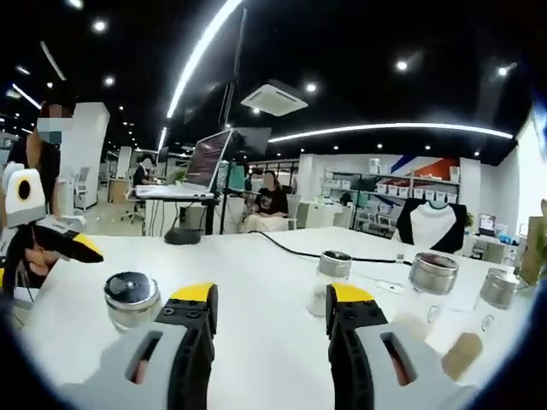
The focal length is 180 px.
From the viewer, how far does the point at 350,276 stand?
13.72 inches

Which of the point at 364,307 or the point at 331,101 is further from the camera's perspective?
the point at 331,101

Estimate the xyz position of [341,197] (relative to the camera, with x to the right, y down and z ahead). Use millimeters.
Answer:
(2117, -220, 5186)

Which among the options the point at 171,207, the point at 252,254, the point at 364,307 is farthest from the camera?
the point at 171,207

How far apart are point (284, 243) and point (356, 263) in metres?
0.23

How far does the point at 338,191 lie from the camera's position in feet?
17.34

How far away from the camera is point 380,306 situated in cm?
22.5

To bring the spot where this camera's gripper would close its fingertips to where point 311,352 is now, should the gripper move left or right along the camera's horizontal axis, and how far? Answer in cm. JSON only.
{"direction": "right", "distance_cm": 3.2}

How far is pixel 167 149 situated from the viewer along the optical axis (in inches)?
137.39

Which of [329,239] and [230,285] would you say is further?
[329,239]

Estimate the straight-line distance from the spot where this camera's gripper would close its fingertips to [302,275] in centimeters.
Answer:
24.2

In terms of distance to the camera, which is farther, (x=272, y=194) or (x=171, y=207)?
(x=272, y=194)

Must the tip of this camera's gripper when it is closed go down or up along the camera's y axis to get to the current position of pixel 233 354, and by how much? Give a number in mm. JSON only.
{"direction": "down", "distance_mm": 93}

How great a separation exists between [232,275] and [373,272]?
1.081 ft

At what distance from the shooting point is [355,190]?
348.6 centimetres

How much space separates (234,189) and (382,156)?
4751mm

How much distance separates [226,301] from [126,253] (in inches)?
9.68

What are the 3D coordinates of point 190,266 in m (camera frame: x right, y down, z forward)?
(-0.155, 0.119, 0.307)

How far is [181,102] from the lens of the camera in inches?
135.59

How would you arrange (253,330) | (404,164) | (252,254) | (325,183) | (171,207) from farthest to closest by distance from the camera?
(325,183) > (404,164) > (171,207) > (252,254) > (253,330)

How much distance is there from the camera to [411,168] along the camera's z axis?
3769 millimetres

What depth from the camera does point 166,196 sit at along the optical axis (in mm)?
473

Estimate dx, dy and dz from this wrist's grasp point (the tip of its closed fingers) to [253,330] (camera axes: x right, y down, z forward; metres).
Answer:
(-0.032, 0.091, 0.046)

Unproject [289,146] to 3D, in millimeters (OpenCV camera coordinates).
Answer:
(562, -1844, 5468)

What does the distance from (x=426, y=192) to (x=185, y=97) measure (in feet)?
20.01

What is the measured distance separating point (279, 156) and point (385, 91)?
399.2cm

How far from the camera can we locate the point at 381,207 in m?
4.20
